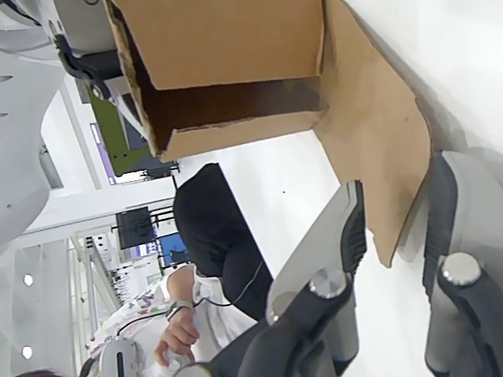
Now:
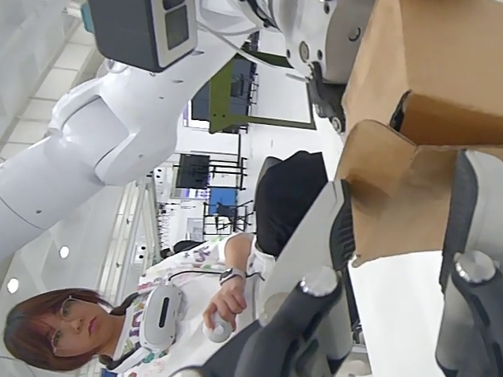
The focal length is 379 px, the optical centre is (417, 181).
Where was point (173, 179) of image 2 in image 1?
[116, 241]
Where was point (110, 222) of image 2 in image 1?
[65, 307]
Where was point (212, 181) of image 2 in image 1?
[158, 231]
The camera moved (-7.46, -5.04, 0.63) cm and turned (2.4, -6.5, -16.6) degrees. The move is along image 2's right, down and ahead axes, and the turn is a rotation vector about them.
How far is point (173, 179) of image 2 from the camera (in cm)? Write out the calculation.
Same point in image 1: (116, 241)
Lens distortion: too large to triangulate
Estimated depth ≈ 569.2 cm
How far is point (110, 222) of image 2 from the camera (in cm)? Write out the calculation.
Same point in image 1: (65, 307)
Lens distortion: too large to triangulate
Estimated depth ≈ 533.2 cm
